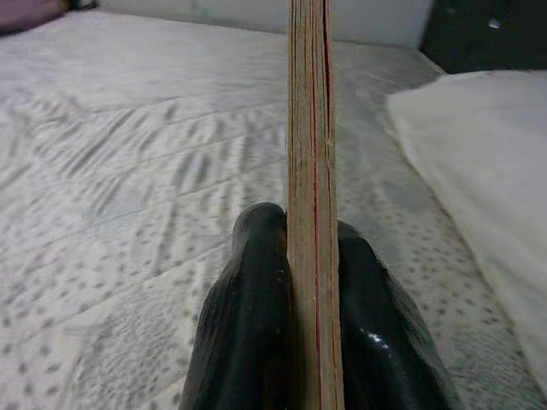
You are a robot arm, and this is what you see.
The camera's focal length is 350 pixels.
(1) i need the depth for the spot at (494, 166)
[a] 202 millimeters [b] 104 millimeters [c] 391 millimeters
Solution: c
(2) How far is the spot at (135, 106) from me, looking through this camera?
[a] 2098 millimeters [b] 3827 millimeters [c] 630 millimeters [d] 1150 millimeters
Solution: c
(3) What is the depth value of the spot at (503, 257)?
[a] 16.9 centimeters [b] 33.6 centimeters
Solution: b
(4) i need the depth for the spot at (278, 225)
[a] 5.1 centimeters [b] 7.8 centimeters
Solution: b
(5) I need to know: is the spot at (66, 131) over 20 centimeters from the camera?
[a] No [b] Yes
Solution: b
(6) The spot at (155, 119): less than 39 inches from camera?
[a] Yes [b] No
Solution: a
